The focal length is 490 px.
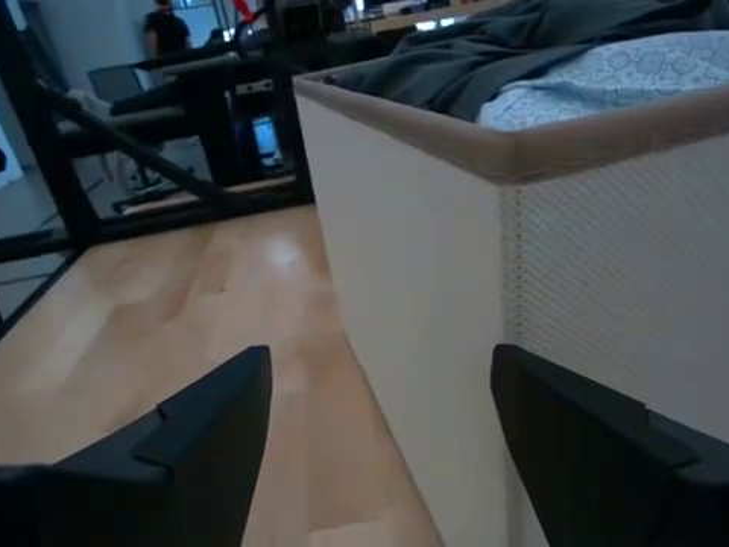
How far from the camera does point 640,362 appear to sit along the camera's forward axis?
0.420 feet

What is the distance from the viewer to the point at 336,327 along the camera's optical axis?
1.393ft

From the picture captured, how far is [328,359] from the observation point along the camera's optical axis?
38.7 centimetres

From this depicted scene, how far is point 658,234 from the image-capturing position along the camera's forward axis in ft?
0.375

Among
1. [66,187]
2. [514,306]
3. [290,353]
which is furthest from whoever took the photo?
[66,187]

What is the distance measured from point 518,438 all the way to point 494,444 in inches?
1.74

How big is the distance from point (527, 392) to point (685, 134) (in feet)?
0.213

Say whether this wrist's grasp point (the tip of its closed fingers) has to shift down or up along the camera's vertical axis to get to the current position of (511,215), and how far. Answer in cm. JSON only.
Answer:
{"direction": "up", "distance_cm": 3.1}

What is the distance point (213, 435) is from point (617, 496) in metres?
0.056

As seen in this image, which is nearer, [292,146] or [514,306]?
[514,306]

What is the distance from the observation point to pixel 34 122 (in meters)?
0.646

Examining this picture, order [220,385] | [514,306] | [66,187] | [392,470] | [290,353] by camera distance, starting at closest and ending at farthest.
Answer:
[220,385] → [514,306] → [392,470] → [290,353] → [66,187]

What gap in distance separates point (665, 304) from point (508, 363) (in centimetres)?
5.2

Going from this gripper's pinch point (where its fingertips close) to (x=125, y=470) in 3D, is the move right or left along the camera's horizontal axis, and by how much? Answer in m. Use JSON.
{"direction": "left", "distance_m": 0.030}

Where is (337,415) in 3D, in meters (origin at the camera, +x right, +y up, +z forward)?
(-0.018, -0.095, 0.331)

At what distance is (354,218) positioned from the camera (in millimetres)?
244

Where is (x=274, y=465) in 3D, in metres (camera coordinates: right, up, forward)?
(-0.056, -0.118, 0.300)

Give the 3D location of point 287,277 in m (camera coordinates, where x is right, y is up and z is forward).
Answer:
(-0.082, -0.004, 0.525)

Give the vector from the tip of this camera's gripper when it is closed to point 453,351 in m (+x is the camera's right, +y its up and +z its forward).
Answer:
(0.023, -0.005, 0.043)

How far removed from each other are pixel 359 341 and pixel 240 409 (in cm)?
26.4

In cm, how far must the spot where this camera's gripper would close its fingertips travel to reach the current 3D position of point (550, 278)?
4.1

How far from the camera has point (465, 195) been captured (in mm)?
115

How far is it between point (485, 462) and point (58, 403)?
1.218 ft

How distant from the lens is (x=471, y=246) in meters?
0.119

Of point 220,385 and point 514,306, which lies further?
point 514,306

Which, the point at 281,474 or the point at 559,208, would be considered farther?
the point at 281,474

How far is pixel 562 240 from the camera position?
0.108m
